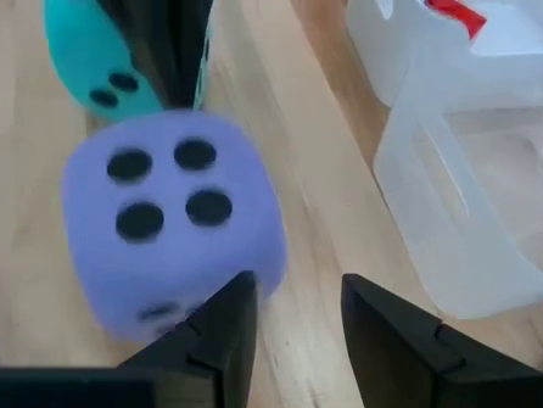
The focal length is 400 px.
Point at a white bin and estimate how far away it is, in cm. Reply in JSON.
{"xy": [513, 160], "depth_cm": 28.1}
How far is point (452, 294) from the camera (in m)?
0.206
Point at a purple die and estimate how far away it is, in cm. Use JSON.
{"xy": [172, 207], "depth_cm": 14.8}
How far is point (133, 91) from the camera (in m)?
0.227
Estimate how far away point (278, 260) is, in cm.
16.1
